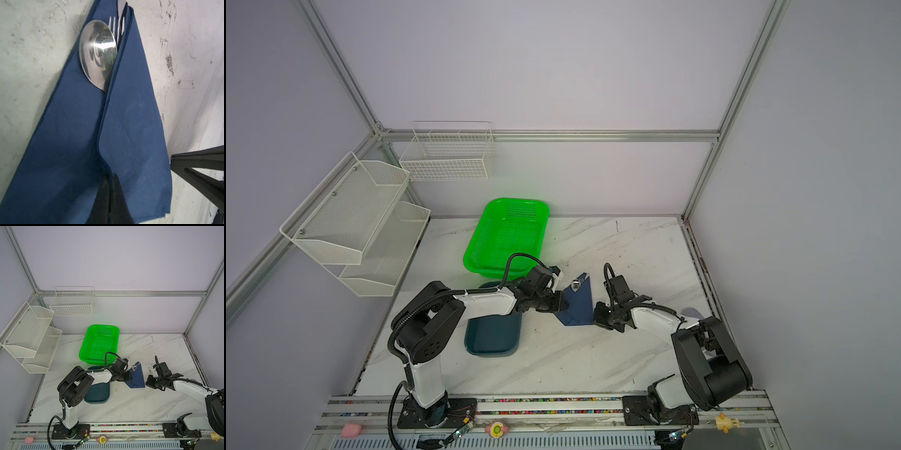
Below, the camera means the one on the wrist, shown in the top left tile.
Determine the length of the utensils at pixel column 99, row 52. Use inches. 1.9 inches
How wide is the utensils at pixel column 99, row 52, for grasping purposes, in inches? 1.2 inches
